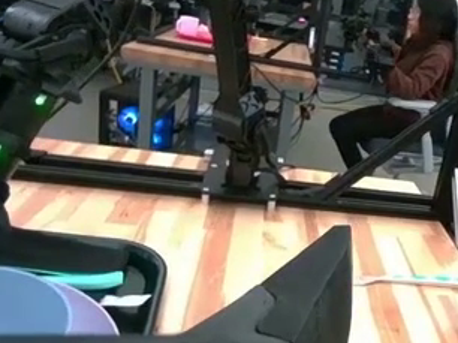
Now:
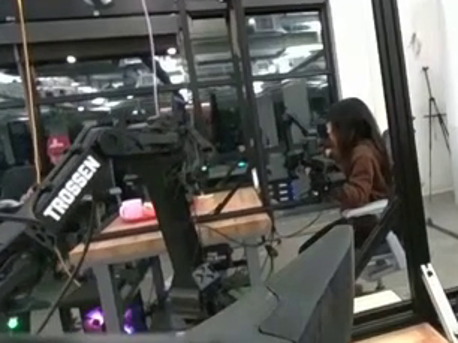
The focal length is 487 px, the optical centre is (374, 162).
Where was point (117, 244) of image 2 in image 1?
[168, 54]
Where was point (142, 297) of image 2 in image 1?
[175, 114]
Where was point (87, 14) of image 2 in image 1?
out of view
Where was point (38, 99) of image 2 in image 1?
out of view
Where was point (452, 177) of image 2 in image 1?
out of view
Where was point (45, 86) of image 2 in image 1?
out of view
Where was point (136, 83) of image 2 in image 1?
out of view
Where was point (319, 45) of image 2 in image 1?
out of view
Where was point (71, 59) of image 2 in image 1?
out of view
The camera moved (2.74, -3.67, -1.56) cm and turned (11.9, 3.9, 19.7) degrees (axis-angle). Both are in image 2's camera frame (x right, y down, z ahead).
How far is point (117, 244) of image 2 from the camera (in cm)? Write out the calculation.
Same point in image 1: (168, 54)
Lens distortion: small
Corrected for the turn = (168, 54) rotated by (-11.9, -3.9, -19.7) degrees = (122, 236)
Shift in y = 236 - 244 = -8 px, too small to triangulate
Estimated depth: about 178.6 cm
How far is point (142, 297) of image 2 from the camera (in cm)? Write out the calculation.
Same point in image 1: (175, 114)
Lens distortion: small
Corrected for the turn = (175, 114) rotated by (-11.9, -3.9, -19.7) degrees = (145, 293)
Shift in y = 293 - 297 = -4 px, too small to triangulate
Estimated depth: about 258.8 cm
